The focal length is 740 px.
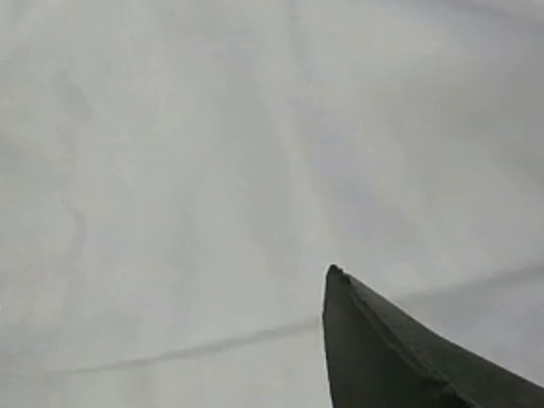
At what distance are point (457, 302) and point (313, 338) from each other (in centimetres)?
5.6

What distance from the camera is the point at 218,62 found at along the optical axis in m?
0.312

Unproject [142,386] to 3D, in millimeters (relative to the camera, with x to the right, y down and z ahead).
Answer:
(-58, 82, 323)

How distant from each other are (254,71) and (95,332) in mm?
139

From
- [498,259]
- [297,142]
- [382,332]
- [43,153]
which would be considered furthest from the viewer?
[43,153]

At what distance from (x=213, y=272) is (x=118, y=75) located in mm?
102

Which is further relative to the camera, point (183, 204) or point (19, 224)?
point (19, 224)

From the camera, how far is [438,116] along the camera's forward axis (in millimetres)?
280

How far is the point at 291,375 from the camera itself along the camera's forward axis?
298mm

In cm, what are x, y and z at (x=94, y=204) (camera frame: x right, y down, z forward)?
(-8.3, 0.0, 33.4)

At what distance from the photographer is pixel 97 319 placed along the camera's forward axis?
1.089 ft

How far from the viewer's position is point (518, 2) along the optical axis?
0.272m

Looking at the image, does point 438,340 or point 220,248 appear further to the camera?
point 220,248

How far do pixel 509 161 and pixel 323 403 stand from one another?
0.116 m

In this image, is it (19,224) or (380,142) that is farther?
(19,224)

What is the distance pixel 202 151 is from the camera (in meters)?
0.314

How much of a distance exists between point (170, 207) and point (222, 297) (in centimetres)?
4.5

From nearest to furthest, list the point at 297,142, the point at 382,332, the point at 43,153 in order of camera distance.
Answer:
the point at 382,332 → the point at 297,142 → the point at 43,153

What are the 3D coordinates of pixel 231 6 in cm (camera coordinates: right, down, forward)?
(-1.8, -8.4, 31.2)

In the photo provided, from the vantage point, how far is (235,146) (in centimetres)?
30.8

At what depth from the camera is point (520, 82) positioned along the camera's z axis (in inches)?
10.68

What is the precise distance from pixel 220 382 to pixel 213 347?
0.015 m

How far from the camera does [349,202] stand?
11.42 inches
